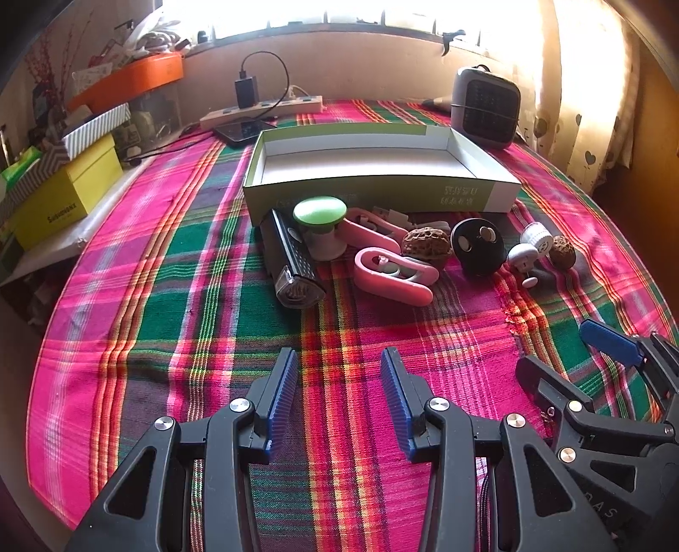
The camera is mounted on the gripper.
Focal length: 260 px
How far from the camera would you say the empty box seen at (382, 193) is? ~184 mm
How far from the camera would you say the plaid cloth seen at (170, 297) is? ~151 mm
How far from the camera would you say the spot at pixel (177, 111) is? ~450 mm
How far from the camera would you say the spot at pixel (516, 389) is? ~111 mm
How far from the camera would you say the spot at pixel (286, 330) is? ~139 mm
How far from the camera would you say the spot at pixel (300, 207) is? ~159 mm
